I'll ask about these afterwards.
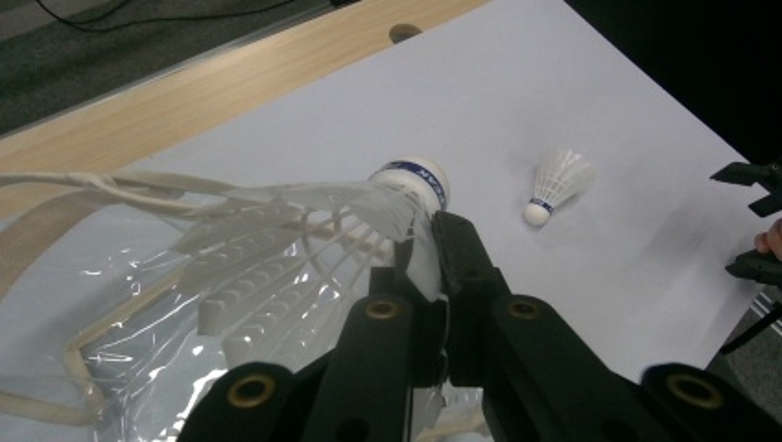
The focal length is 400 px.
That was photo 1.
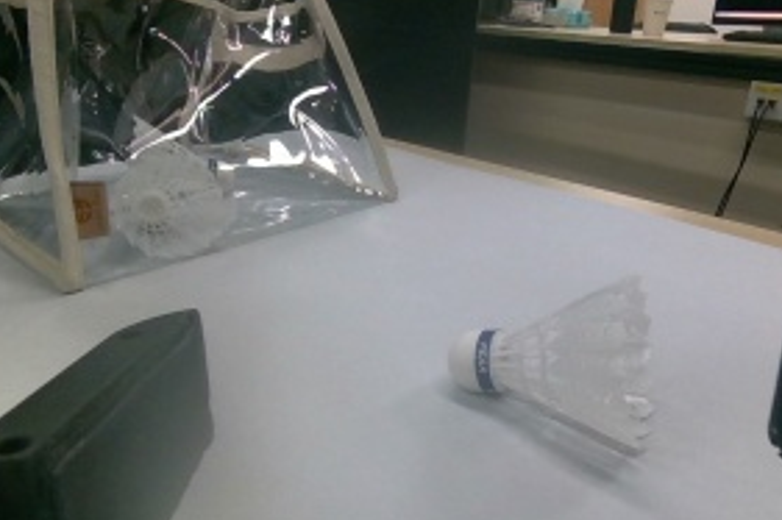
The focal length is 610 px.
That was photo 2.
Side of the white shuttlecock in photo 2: left.
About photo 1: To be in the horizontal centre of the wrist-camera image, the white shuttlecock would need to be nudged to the left.
